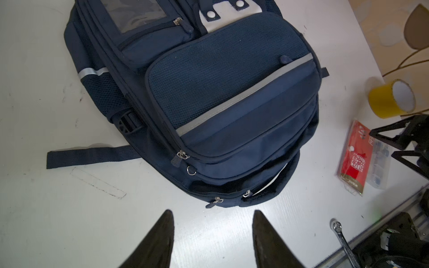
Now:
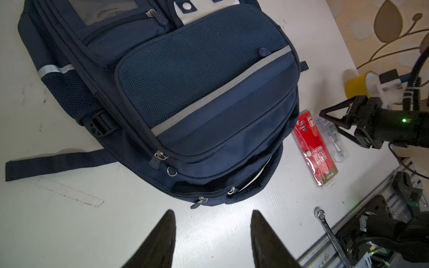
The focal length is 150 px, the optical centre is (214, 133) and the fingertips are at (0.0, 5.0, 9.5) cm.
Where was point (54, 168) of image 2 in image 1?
[86, 160]
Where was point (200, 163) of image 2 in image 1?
[218, 165]
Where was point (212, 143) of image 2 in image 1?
[232, 146]
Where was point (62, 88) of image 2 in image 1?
[97, 88]
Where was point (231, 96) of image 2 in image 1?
[251, 102]
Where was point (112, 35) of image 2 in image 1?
[143, 42]
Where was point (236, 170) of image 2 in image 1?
[253, 174]
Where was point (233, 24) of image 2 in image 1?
[255, 32]
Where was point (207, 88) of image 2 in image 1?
[229, 93]
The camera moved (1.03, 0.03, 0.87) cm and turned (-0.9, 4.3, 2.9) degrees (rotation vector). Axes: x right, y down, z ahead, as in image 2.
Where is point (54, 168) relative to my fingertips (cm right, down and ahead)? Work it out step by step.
Same point in image 1: (86, 160)
Lens distortion: small
Without the rotation = (86, 160) rotated by (0.9, -4.3, -2.9) degrees = (67, 167)
Shift in x = 67 - 54 = 13 px
Pixels from centre = 67 - 214 = -147 px
Depth = (focal length * move right - pixels from centre * move ahead) / shift = (150 * 1.03 - (-147) * 0.87) / 13 = (154.5 - (-127.89)) / 13 = 282.39 / 13 = 21.7 cm
Right of the camera: about -23.2 cm
Down from the camera: about 4.8 cm
From the fingertips = (right, down, depth) - fingertips = (-23.2, 4.8, 21.7) - (0.0, 5.0, 9.5) = (-23.2, -0.2, 12.2) cm
Between the fingers? no
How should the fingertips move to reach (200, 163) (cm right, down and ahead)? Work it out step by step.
Same point in image 1: (218, 165)
Lens distortion: small
Without the rotation = (218, 165) rotated by (0.9, -4.3, -2.9) degrees = (208, 163)
Shift in x = 208 - 200 = 8 px, too small to triangulate
Estimated depth: about 19.2 cm
Right of the camera: about -1.8 cm
Down from the camera: about 3.6 cm
From the fingertips = (right, down, depth) - fingertips = (-1.8, 3.6, 19.2) - (0.0, 5.0, 9.5) = (-1.8, -1.4, 9.7) cm
Between the fingers? no
